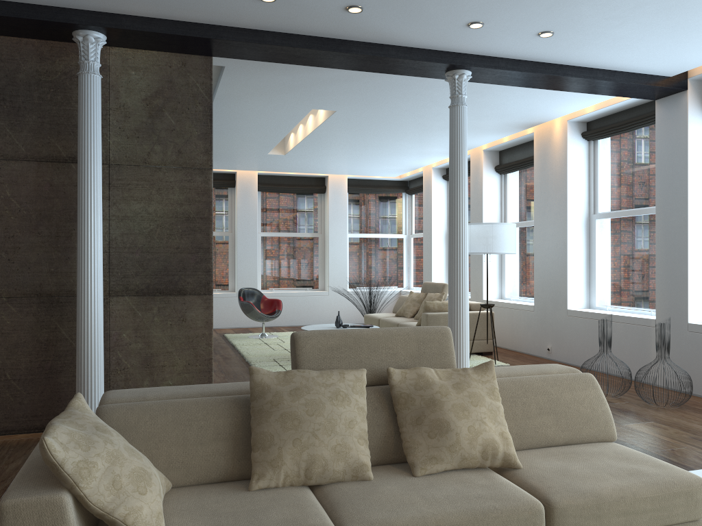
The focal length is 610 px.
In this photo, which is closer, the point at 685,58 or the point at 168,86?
the point at 168,86

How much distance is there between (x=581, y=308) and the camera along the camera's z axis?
24.8 ft

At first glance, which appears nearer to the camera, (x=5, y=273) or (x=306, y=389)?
(x=306, y=389)

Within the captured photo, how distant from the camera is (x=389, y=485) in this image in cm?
235

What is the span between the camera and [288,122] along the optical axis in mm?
7534

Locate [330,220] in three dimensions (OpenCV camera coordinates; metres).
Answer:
(-0.41, -0.86, 12.20)

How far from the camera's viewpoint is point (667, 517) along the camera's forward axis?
2384 millimetres

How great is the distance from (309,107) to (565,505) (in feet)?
17.9

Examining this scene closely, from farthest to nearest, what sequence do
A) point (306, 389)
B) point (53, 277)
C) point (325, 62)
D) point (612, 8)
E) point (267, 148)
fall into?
point (267, 148) > point (325, 62) > point (53, 277) > point (612, 8) > point (306, 389)

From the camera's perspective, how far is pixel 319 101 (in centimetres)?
657

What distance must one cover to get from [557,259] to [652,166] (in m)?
1.60

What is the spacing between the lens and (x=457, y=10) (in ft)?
13.8

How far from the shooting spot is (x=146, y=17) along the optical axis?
14.1 ft

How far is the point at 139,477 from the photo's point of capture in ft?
6.44

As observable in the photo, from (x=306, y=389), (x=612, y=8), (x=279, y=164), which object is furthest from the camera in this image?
(x=279, y=164)

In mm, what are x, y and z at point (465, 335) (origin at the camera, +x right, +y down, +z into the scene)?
(981, 624, 5195)

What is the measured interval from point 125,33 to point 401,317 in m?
6.24

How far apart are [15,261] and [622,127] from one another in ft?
20.5

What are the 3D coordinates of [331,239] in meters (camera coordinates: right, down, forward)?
(-0.39, -0.47, 12.20)

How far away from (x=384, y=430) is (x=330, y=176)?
32.5 feet

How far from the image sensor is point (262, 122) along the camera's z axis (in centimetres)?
753

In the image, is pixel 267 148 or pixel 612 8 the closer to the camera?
pixel 612 8

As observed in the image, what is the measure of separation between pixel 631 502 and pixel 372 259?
10.5 metres
